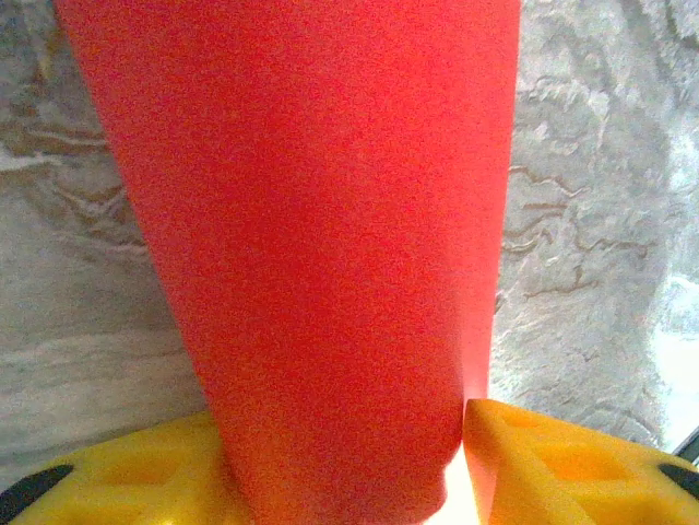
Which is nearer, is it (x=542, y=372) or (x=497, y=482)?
(x=497, y=482)

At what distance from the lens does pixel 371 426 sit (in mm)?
72

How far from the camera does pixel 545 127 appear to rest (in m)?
0.12

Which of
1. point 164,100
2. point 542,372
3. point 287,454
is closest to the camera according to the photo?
point 164,100

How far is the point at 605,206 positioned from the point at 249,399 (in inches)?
5.50

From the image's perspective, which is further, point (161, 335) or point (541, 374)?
point (541, 374)

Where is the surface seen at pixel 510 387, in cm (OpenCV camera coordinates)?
(5.6, 4.5, 15.4)

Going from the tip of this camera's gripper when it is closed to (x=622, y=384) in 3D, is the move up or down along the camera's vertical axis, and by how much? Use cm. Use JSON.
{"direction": "down", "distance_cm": 2.8}

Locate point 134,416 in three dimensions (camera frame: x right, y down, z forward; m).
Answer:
(-0.040, 0.028, 0.077)

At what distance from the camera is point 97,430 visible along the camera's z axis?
0.07 meters

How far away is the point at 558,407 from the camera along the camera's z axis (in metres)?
0.18

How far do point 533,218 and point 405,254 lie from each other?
7.6cm

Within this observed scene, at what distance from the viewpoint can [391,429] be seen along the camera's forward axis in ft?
0.24

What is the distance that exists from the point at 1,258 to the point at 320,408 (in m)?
0.05

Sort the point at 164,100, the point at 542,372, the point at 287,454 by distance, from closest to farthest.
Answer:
the point at 164,100, the point at 287,454, the point at 542,372

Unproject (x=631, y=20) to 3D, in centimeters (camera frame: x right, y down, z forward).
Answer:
(8.0, -7.0, 12.2)

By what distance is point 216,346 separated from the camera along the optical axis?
0.06 meters

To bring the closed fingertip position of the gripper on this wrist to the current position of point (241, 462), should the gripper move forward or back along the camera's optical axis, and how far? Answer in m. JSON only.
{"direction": "back", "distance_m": 0.021}

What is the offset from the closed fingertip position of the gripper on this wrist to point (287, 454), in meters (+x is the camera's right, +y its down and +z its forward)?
(-0.012, -0.004, -0.023)

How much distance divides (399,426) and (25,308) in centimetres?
6.2

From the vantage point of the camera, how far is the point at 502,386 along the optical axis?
150 millimetres

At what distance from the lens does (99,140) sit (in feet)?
0.20

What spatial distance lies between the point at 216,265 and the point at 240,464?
0.122ft

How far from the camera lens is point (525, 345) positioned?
149 millimetres

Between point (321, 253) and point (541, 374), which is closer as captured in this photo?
point (321, 253)

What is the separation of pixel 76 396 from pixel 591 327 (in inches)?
7.04

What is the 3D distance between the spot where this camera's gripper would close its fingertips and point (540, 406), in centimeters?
11.1
